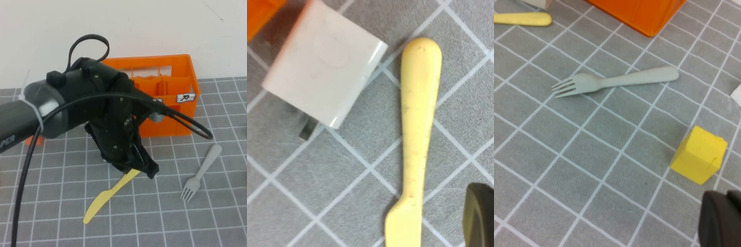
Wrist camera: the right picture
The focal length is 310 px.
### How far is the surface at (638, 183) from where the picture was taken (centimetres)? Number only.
29.7

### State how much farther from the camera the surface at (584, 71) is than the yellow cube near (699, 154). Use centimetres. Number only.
7.0

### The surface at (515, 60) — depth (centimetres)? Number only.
34.2

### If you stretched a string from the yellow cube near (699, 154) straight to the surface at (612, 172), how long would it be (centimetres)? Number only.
8.2

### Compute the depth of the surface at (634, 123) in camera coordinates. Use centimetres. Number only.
33.4

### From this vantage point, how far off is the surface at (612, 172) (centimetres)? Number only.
29.6

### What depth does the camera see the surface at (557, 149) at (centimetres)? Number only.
29.5

